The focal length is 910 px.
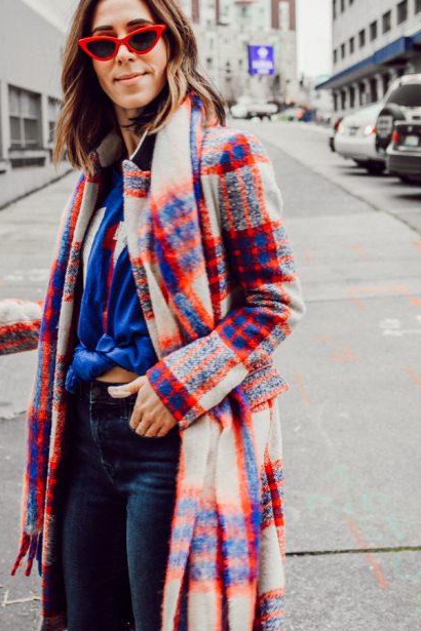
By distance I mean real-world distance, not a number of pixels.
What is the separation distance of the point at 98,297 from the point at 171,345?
257 mm

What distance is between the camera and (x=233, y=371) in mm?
1770

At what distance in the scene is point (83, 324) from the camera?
200cm

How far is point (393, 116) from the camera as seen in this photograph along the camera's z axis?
54.8 ft

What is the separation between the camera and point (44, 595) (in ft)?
7.20

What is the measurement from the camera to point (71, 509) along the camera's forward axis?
2070 millimetres

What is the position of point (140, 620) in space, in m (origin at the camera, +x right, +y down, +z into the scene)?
(-0.15, 0.63, 1.90)

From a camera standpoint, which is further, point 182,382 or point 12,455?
point 12,455

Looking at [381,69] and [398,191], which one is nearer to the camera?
[398,191]

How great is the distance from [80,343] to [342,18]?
190 ft

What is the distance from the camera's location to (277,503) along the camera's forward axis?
6.34ft

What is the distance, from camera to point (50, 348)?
2079 millimetres

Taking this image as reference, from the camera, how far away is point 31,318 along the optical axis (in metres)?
2.23

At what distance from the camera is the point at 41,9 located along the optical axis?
18761mm

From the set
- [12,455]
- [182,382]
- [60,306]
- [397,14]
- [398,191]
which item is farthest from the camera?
[397,14]

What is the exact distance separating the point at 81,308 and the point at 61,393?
198 mm

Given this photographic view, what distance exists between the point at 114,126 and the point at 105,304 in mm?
456

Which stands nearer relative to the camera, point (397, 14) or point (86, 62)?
point (86, 62)

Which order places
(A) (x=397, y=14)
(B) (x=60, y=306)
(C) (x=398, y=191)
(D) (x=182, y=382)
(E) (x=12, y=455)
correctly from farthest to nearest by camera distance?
(A) (x=397, y=14)
(C) (x=398, y=191)
(E) (x=12, y=455)
(B) (x=60, y=306)
(D) (x=182, y=382)

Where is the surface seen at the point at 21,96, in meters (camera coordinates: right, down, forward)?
(-3.71, -4.28, 17.61)

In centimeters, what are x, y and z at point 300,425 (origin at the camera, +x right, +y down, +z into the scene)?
(51, 62, 515)

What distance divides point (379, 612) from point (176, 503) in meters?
1.72

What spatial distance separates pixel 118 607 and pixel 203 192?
99 centimetres
